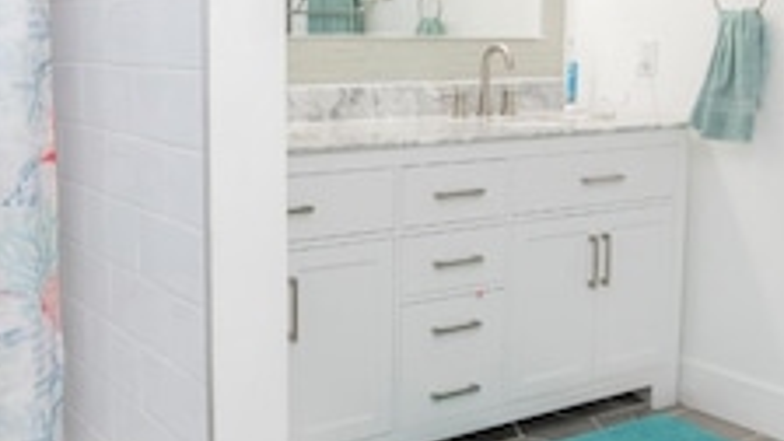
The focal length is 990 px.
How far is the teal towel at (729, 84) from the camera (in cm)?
277.3
